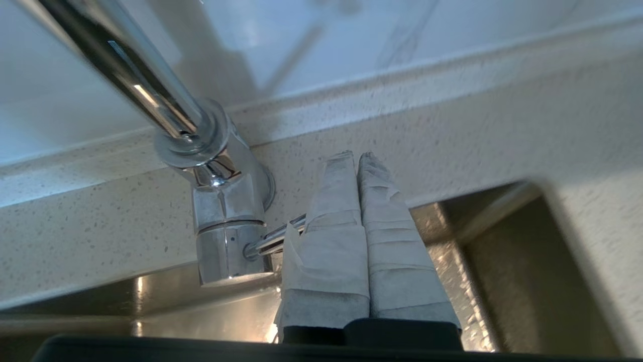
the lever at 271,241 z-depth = 7.8 in
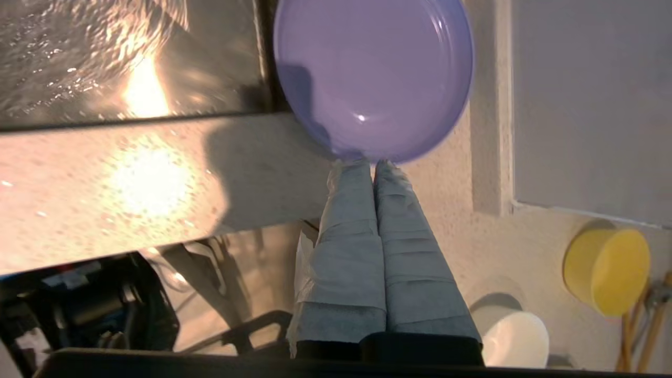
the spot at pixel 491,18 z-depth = 13.0 in
